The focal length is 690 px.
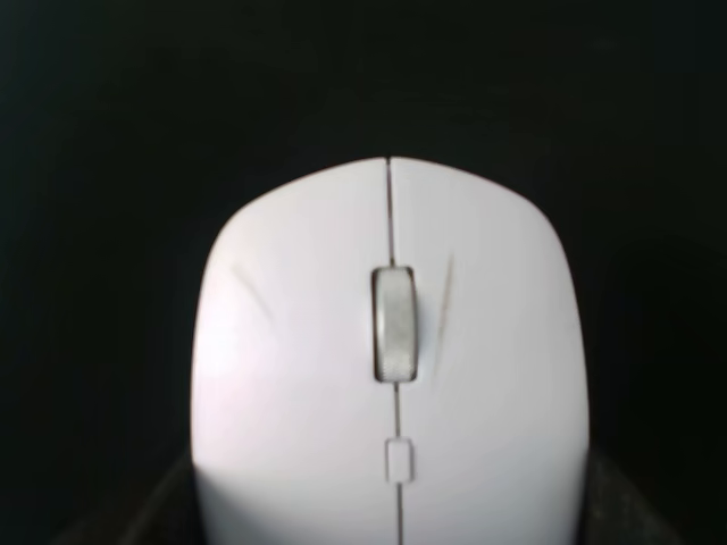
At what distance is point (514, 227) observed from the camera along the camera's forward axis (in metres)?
0.110

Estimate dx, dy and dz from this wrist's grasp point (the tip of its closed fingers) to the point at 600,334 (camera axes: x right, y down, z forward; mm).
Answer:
(56, -15, 54)

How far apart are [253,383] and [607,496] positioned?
0.057 meters

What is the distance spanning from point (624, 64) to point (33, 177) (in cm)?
14.1

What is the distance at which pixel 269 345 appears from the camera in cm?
10.2

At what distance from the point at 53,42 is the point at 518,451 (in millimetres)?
136

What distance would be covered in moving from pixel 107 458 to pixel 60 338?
3.4 centimetres

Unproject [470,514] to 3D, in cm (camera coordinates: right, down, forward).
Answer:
(1.5, 3.4, 9.9)

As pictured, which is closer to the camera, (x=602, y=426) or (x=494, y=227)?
(x=494, y=227)

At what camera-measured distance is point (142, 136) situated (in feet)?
0.545

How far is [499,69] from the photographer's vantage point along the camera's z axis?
157mm

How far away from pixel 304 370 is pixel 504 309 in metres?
0.031

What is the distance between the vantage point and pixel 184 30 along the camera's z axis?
0.158 meters

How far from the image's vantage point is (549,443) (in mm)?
100

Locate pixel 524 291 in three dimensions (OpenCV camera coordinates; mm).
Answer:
(24, 3, 104)

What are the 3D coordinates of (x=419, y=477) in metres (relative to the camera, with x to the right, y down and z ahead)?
(0.008, 0.029, 0.098)

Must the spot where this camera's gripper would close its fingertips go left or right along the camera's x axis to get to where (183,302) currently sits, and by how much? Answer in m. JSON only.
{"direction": "left", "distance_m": 0.049}

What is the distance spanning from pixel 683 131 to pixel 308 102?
8.6cm

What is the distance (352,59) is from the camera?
0.158 m

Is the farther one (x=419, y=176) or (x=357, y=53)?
(x=357, y=53)

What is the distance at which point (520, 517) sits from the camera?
0.327 feet

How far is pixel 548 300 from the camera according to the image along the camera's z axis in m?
0.105

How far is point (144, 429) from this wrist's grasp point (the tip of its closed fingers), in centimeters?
8.8

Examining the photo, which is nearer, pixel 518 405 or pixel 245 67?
pixel 518 405

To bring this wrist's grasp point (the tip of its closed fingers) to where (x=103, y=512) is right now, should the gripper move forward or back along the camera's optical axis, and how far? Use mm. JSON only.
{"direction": "back", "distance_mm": 27}
